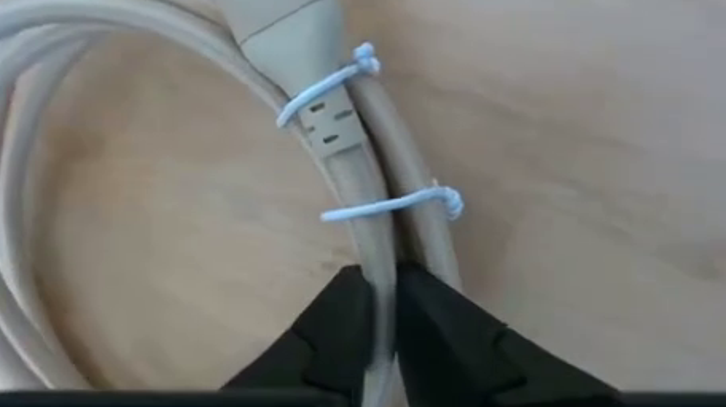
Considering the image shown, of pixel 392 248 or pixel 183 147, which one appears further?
pixel 183 147

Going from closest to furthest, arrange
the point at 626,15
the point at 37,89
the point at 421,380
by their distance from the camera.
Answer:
1. the point at 421,380
2. the point at 626,15
3. the point at 37,89

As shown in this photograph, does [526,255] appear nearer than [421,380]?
No

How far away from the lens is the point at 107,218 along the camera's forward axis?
0.15m

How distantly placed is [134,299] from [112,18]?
9.0cm

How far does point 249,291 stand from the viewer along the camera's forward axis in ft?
0.47

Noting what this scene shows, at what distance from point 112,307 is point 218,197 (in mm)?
56

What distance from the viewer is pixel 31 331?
15.2 cm

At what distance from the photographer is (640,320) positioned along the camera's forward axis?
11.4 cm

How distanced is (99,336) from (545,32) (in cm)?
15.6

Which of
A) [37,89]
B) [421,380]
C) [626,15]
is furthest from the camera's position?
[37,89]

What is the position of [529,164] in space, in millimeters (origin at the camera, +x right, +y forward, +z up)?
(36, 115, 9)

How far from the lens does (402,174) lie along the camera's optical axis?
0.329ft

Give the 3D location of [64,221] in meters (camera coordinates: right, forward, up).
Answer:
(-0.097, 0.159, -0.006)

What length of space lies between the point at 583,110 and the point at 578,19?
19 mm

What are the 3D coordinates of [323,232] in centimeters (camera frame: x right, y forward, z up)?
(-1.0, 13.3, -0.8)

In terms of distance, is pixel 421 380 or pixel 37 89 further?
pixel 37 89

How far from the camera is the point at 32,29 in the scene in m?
0.12

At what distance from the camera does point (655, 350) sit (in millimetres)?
114

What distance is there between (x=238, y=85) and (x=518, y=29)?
69mm

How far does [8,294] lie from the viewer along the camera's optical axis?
0.15 metres

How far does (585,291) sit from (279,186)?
0.251 feet

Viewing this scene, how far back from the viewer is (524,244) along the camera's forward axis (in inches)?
4.66
